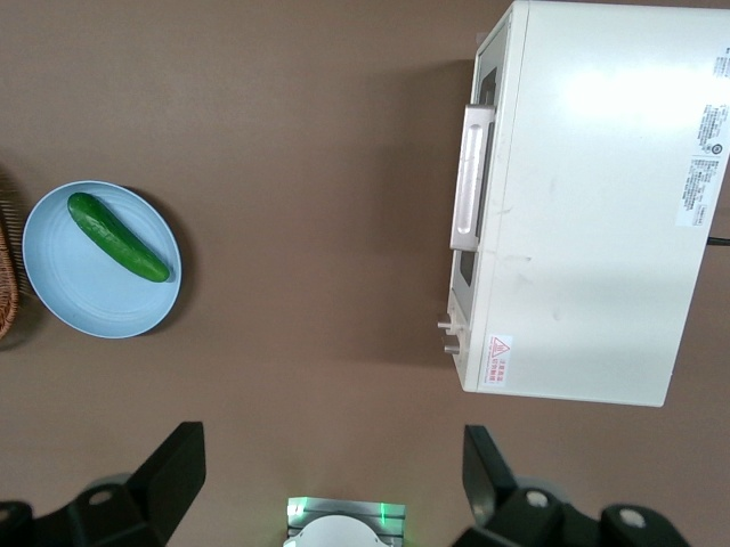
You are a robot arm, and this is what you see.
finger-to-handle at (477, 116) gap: 12.9 inches
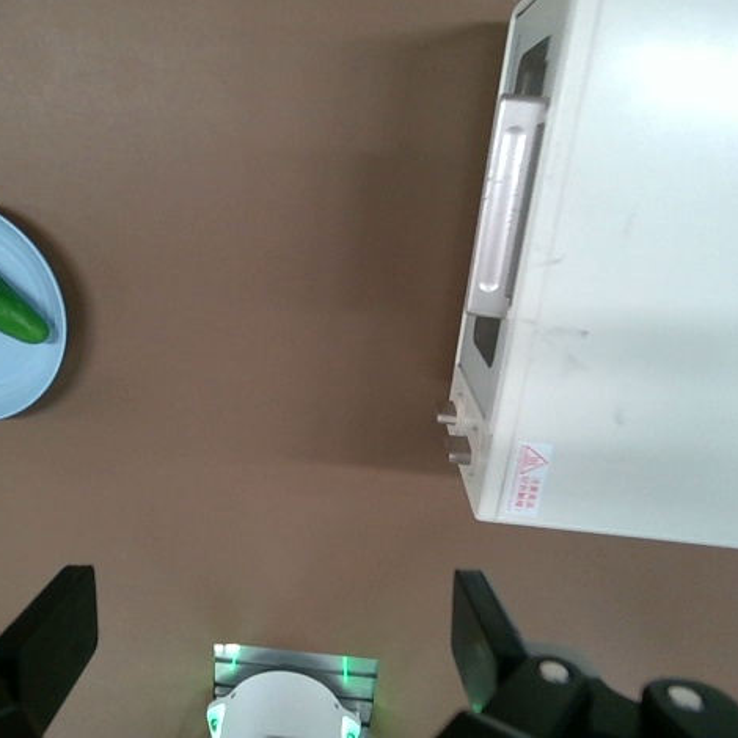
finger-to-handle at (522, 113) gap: 12.1 inches
